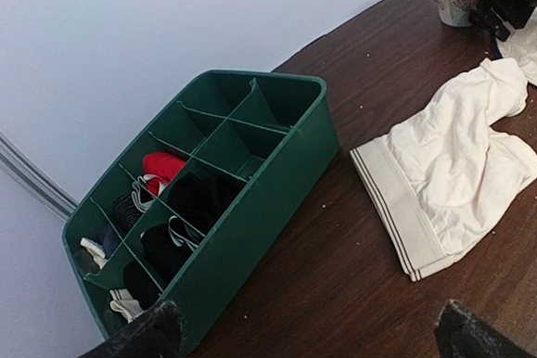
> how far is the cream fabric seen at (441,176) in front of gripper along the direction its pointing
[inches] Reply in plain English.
6.4 inches ahead.
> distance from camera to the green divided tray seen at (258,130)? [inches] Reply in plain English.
About 12.6 inches from the camera.
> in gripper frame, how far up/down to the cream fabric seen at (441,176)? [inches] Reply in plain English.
You'd move 1.1 inches down.
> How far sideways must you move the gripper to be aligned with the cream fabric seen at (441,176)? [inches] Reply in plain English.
Estimate: 4.5 inches right.
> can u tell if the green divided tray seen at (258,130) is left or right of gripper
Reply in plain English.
Left, judging by the image.
